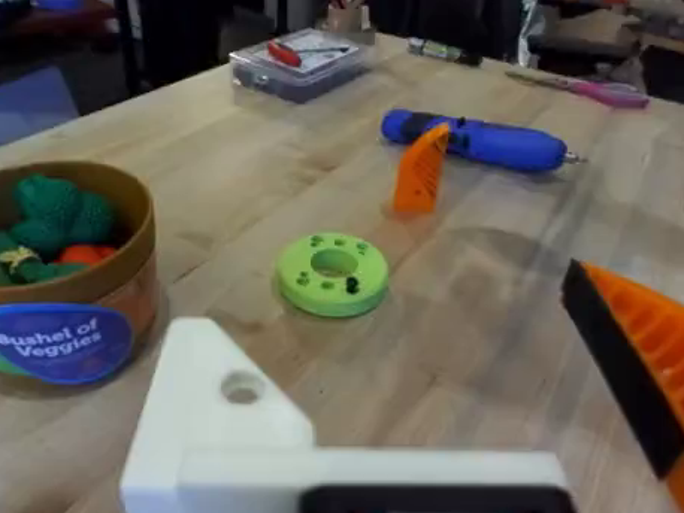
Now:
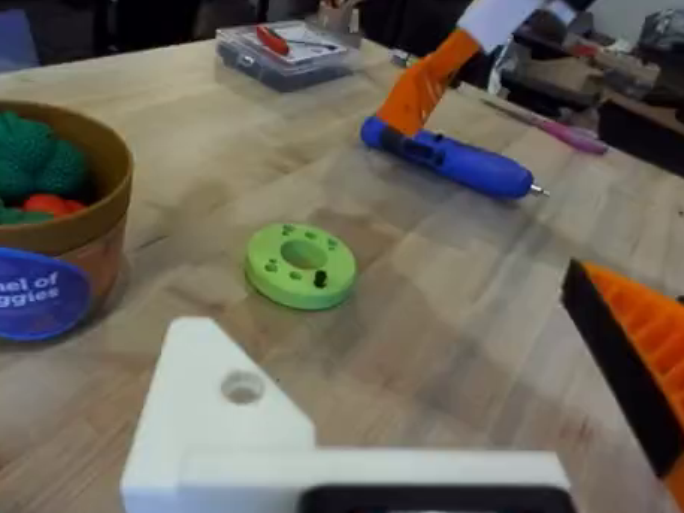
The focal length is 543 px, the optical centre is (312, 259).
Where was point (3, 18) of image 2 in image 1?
[40, 76]
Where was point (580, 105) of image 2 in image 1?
[617, 57]
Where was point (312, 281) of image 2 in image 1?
[344, 288]
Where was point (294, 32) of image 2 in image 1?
[306, 41]
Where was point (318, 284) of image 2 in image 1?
[351, 290]
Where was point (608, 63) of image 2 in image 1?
[645, 7]
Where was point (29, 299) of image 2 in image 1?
[74, 345]
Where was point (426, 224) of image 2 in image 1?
[458, 212]
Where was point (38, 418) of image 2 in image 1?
[98, 455]
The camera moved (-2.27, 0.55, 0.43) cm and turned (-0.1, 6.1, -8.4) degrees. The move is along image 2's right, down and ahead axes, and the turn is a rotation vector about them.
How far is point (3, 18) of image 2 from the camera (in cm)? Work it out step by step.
Same point in image 1: (40, 76)
Lens distortion: small
With the camera's turn undone = (40, 76) rotated by (0.1, -6.1, 8.4) degrees = (-4, 20)
Shift in x = -4 − 3 = -7 px, too small to triangulate
Depth by eye ≈ 146.4 cm
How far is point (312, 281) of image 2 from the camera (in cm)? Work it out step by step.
Same point in image 1: (344, 288)
Lens distortion: small
With the camera's turn undone = (344, 288) rotated by (0.1, -6.1, 8.4) degrees = (282, 287)
Shift in x = 282 − 312 = -30 px
Pixels from centre = 282 − 312 = -30 px
Depth = (focal length × move right − pixels from centre × move ahead) / shift = (543 × (-2.27) − (-30) × 0.43) / (-30) = (-1232.61 − (-12.9)) / (-30) = -1219.71 / (-30) = 40.7 cm
